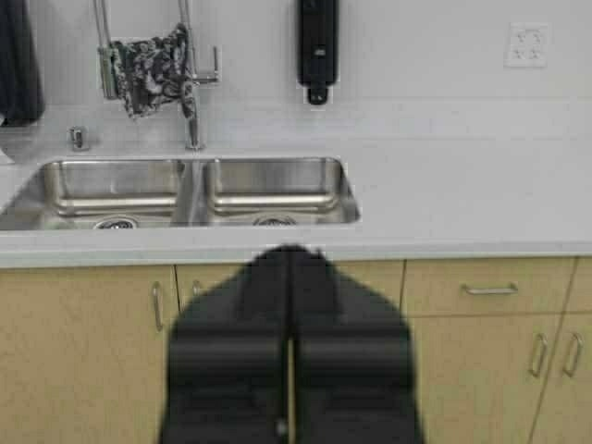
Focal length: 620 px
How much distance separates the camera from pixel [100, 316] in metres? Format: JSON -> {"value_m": 1.17}
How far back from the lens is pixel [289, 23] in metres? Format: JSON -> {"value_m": 1.46}
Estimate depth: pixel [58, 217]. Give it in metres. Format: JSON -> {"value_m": 1.47}
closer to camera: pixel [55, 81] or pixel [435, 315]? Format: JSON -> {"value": "pixel [435, 315]"}
